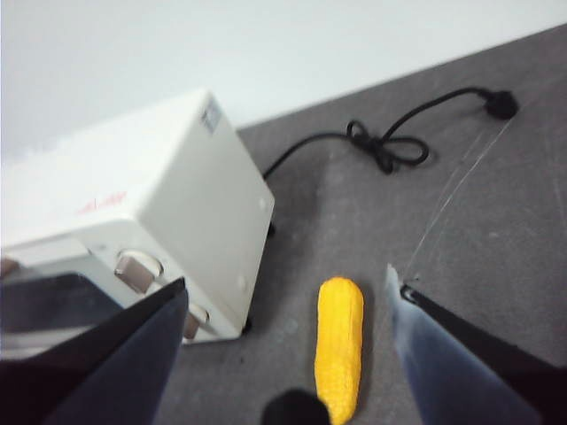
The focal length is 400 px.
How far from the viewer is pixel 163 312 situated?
0.106m

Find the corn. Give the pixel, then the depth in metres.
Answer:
(341, 345), 0.338 metres

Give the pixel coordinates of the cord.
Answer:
(380, 146)

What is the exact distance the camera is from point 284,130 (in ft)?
2.403

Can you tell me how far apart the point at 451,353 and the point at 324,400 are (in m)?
0.252

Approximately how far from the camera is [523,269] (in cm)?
35.8

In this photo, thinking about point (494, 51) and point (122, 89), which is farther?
point (122, 89)

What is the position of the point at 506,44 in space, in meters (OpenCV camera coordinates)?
(0.345, -0.267, 0.641)

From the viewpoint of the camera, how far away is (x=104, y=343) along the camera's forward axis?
8.5 centimetres

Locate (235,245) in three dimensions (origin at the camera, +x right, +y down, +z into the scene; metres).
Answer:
(-0.057, 0.035, 0.409)

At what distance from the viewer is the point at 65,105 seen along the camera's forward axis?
0.833 m

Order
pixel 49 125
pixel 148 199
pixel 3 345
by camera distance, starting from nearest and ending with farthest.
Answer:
pixel 148 199 < pixel 3 345 < pixel 49 125

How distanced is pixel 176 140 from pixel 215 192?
0.209 ft

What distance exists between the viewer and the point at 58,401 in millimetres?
67

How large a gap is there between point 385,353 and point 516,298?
0.396 ft

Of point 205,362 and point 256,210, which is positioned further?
point 256,210

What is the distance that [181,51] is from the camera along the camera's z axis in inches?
28.33

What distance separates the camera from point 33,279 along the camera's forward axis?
35.9 centimetres

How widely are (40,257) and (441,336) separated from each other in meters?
0.340
